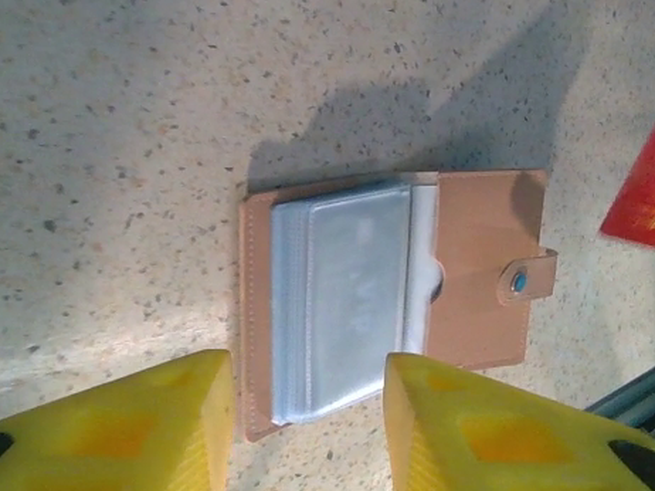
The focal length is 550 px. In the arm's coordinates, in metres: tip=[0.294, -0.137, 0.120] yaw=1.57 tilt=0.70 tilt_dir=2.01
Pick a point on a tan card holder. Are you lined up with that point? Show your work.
Tan card holder: at (496, 267)
Going straight down, the gripper lands at: (104, 230)
Gap right in the image ≈ 0.181 m
Gap up in the image ≈ -0.045 m
Image right, in the arm's axes = (cos(yaw), sin(yaw)) = (cos(1.57), sin(1.57)) = (0.001, 1.000)
Image up, in the arm's axes = (-sin(yaw), cos(yaw)) = (-1.000, 0.001)
Move = gap right × image right + gap up × image up = 0.181 × (0.001, 1.000) + (-0.045) × (-1.000, 0.001) = (0.045, 0.181) m
Target = tip + move = (0.294, -0.137) + (0.045, 0.181) = (0.339, 0.044) m
Distance to move = √(0.045² + 0.181²) = 0.187 m
Lined up (within 0.02 m)? 0.187 ≥ 0.02, so no
